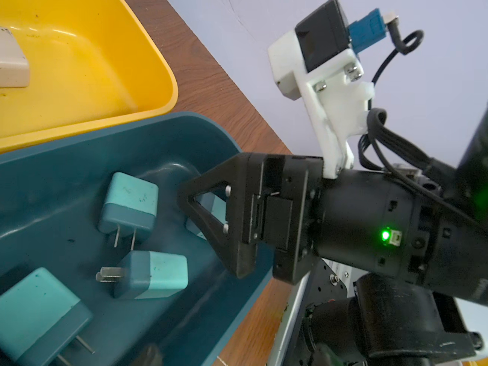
Question: Pulling the teal-blue plug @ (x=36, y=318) to centre it in the picture: is the leading edge its right or left side?
Answer: Right.

Question: Because of the teal-blue plug, which side of the frame is the safe lane, left or right?
Answer: Right.

